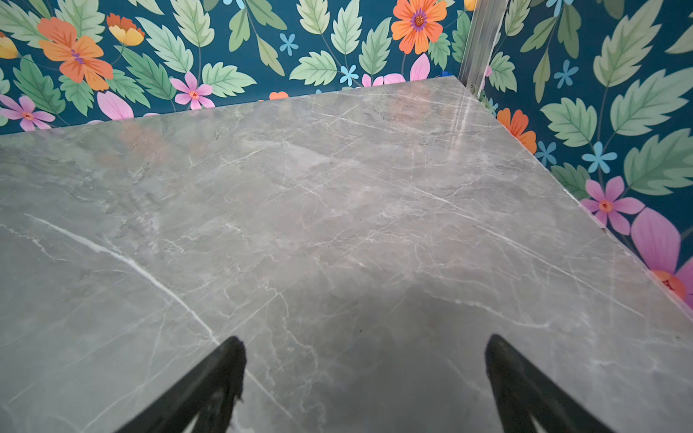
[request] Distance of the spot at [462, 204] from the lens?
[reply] About 0.237 m
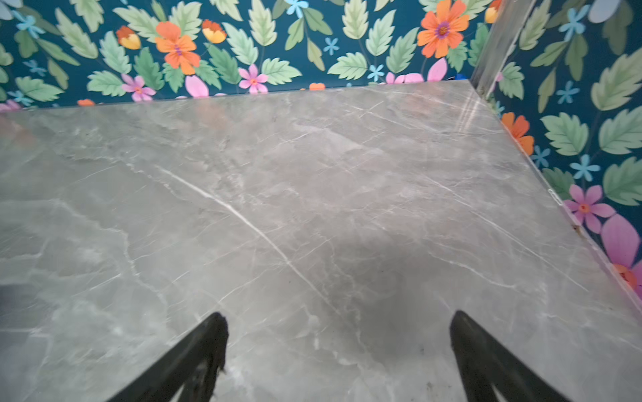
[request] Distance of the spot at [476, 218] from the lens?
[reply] About 0.266 m
